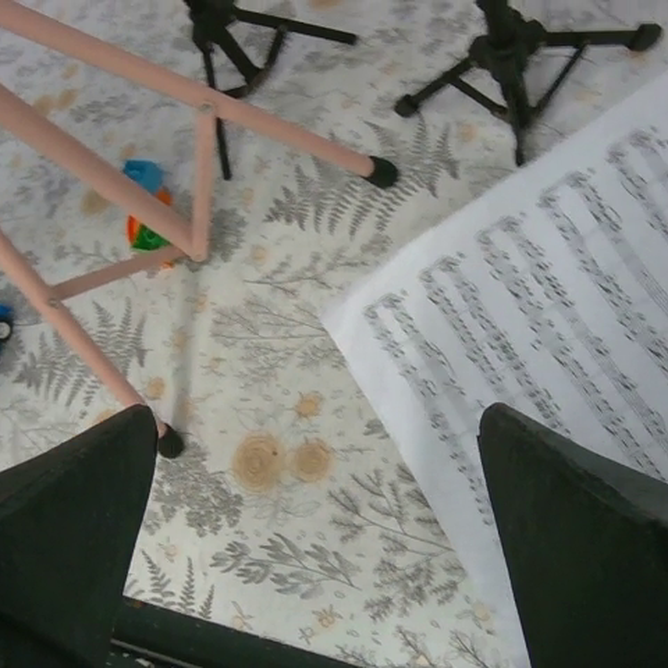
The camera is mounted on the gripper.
- the floral cloth located at x=295, y=550 depth along approach from fingertips: 6.5 cm
- the page located at x=651, y=295 from gripper fingertips: 27.3 cm
- L/R of the black stand post located at x=517, y=35 w.r.t. gripper: right
- the floral cloth located at x=295, y=550 left or right of hand: left
